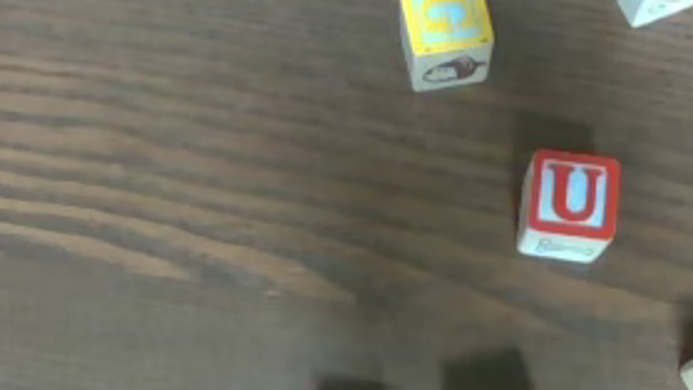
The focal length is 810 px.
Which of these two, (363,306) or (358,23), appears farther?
(358,23)

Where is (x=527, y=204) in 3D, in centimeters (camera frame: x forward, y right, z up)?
(27.5, 6.3, -0.3)

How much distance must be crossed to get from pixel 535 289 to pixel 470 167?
0.054 meters

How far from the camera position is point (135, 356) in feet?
0.978

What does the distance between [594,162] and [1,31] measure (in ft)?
0.793

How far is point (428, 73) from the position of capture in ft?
1.014

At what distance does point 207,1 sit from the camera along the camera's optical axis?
1.134ft

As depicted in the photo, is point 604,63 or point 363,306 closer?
point 363,306

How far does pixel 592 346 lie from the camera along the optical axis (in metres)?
0.285

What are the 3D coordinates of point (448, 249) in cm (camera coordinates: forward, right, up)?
(30.2, 3.9, -2.1)

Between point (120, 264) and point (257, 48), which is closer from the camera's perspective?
point (120, 264)

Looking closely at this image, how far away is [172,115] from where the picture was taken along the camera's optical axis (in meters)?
0.329

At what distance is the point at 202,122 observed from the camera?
327mm

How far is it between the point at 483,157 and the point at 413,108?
34 mm

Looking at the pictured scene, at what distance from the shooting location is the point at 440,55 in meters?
0.298

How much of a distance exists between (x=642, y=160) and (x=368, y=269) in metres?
0.115

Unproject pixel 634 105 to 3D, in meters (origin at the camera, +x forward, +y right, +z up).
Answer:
(0.315, 0.115, 0.036)

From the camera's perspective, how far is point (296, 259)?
305 mm

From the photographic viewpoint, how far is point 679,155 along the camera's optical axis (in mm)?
307

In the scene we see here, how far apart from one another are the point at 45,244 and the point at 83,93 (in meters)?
0.063

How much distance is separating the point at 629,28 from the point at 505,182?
0.085 metres
